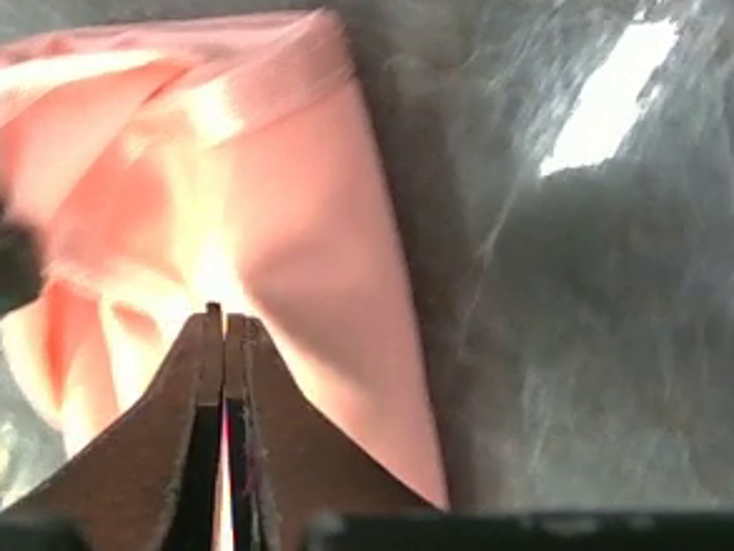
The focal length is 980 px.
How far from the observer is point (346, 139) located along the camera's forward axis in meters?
0.137

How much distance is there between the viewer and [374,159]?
0.141 m

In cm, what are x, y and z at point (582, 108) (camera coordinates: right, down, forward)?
(2.6, -2.0, 12.2)

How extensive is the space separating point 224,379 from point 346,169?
1.44 inches

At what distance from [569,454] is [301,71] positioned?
2.52 inches

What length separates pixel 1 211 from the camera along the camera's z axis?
0.144 m

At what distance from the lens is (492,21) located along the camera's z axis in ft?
0.410

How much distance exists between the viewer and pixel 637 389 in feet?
0.429

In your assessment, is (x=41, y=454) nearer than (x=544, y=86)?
No

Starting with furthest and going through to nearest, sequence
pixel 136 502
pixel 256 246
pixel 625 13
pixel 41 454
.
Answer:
pixel 41 454 > pixel 256 246 > pixel 625 13 > pixel 136 502

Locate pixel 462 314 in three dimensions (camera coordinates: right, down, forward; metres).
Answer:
(0.013, 0.005, 0.145)

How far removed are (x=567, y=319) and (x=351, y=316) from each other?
0.029 metres

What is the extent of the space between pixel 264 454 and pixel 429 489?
0.063m

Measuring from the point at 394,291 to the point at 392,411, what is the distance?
17 millimetres

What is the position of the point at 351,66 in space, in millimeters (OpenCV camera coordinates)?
(-2, -30, 139)

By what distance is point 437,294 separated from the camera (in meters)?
0.146

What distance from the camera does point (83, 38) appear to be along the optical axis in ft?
0.475

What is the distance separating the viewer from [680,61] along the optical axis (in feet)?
0.369

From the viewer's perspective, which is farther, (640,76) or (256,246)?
(256,246)

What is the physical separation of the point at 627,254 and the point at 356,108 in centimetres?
4.2

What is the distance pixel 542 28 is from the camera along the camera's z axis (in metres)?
0.121

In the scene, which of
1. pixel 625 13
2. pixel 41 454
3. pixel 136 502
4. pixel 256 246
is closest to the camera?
pixel 136 502

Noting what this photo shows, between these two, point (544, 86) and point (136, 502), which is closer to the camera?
point (136, 502)
